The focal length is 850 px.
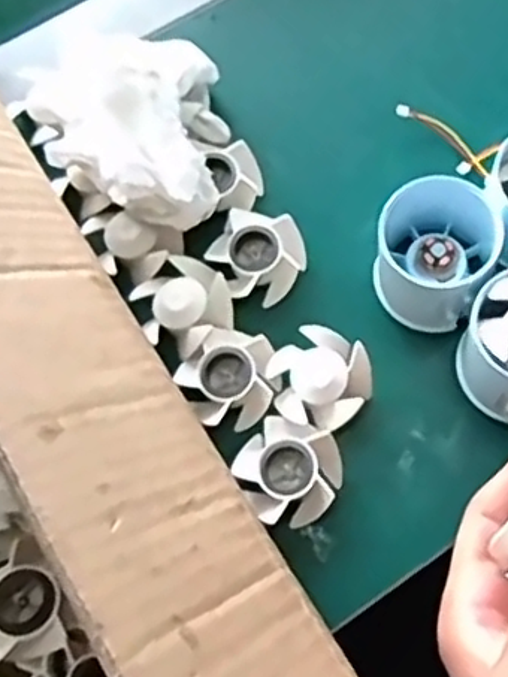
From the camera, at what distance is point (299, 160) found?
424 mm

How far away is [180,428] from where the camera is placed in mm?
316

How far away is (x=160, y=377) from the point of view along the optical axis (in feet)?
1.075

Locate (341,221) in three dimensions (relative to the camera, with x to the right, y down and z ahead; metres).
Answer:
(0.043, -0.057, 0.411)

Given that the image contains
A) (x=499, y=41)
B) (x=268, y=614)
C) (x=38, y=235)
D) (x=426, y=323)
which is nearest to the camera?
(x=268, y=614)

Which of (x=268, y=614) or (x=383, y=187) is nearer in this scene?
(x=268, y=614)

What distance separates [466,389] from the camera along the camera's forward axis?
1.212 ft

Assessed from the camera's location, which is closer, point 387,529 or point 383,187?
point 387,529

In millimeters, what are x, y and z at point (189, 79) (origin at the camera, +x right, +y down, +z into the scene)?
(-31, -123, 403)

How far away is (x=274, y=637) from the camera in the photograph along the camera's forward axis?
11.05 inches

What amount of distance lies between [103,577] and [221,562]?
4.6 centimetres

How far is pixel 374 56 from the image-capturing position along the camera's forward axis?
0.440m

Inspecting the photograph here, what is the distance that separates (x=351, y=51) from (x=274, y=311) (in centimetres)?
15.4

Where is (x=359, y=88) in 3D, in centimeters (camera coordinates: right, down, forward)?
(5.5, -13.0, 43.4)

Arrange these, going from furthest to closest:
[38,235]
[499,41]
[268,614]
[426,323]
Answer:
[499,41], [426,323], [38,235], [268,614]

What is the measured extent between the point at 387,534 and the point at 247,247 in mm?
144

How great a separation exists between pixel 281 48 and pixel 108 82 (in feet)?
0.355

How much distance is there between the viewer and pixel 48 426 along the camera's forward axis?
27.9 cm

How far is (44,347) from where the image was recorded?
29.8 cm

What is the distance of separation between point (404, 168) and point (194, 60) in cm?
11.4

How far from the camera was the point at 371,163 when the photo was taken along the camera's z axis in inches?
16.45

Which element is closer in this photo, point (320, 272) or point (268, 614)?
point (268, 614)

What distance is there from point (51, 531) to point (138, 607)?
1.32 inches
